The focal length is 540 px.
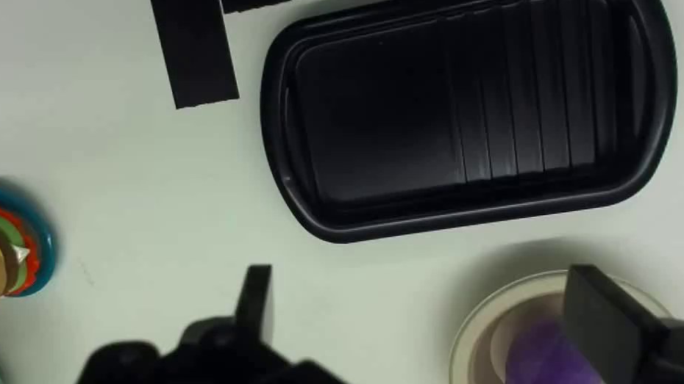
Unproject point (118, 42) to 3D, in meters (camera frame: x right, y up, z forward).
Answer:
(-0.166, 0.111, 0.396)

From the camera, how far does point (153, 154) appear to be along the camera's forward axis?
41.2cm

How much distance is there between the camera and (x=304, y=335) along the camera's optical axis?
43.8cm

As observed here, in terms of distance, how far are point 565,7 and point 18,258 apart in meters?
0.43

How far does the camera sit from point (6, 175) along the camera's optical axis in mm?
426

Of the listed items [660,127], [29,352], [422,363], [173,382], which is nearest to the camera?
[173,382]

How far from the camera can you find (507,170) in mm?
391

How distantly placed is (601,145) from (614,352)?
27.7 centimetres

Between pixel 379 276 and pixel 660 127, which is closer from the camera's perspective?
pixel 660 127

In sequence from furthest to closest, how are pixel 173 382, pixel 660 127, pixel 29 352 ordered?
pixel 29 352
pixel 660 127
pixel 173 382

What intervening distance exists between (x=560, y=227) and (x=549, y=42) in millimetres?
130

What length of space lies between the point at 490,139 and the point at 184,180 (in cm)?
22.9

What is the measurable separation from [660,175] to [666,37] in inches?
3.71

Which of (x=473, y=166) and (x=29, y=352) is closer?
(x=473, y=166)

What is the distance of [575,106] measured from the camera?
377mm

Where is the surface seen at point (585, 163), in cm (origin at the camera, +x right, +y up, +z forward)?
(16.7, 1.9, 38.4)

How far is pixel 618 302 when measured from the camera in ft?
0.45

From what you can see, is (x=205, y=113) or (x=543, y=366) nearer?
(x=543, y=366)

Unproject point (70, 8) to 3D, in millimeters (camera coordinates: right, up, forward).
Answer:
(-200, 135, 393)

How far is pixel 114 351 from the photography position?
0.10 meters

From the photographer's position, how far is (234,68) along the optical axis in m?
0.40

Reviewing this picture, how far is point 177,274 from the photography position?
434mm

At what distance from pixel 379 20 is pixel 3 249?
1.056ft
